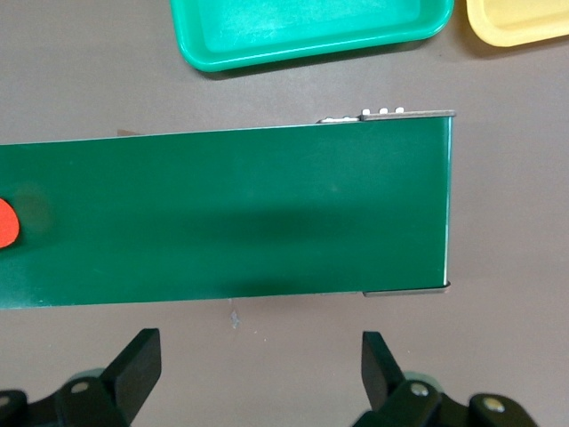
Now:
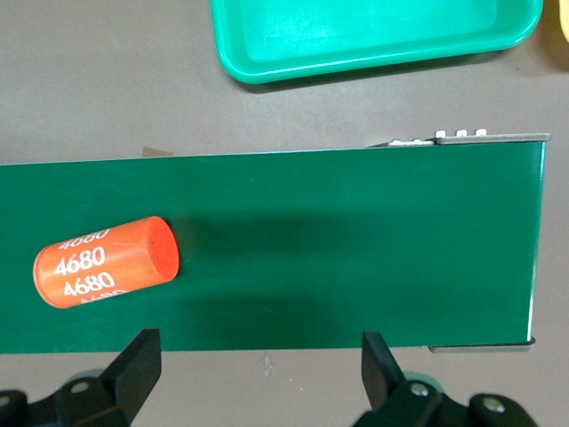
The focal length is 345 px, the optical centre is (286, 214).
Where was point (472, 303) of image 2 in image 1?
[396, 254]
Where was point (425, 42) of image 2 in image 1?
[359, 32]
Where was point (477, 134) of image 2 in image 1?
[396, 112]
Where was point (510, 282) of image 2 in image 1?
[427, 236]
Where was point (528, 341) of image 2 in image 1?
[444, 284]
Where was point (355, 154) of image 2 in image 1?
[293, 130]
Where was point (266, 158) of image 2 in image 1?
[218, 135]
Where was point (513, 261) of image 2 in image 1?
[429, 218]
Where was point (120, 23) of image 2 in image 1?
[92, 18]
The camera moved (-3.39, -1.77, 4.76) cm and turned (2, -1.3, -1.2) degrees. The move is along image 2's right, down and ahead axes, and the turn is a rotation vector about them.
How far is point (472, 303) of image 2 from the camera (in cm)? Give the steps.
In image 1: (396, 254)
Lens distortion: small
With the camera's turn undone = (396, 254) rotated by (-2, 1.3, 1.2) degrees = (404, 269)
Shift in x = 404 - 472 = -68 px
Pixels from centre = 404 - 286 = 118 px
Depth = (focal length × move right - pixels from centre × move ahead) / shift = (345 × (-3.39) - 118 × 4.76) / (-68) = (-1169.55 - 561.68) / (-68) = -1731.23 / (-68) = 25.5 cm
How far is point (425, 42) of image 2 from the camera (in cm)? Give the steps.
In image 1: (359, 32)
Lens distortion: small
With the camera's turn undone = (359, 32) rotated by (-2, 1.3, 1.2) degrees = (369, 48)
Shift in x = 369 - 425 = -56 px
Pixels from centre = 369 - 286 = 83 px
Depth = (focal length × move right - pixels from centre × move ahead) / shift = (345 × (-3.39) - 83 × 4.76) / (-56) = (-1169.55 - 395.08) / (-56) = -1564.63 / (-56) = 27.9 cm
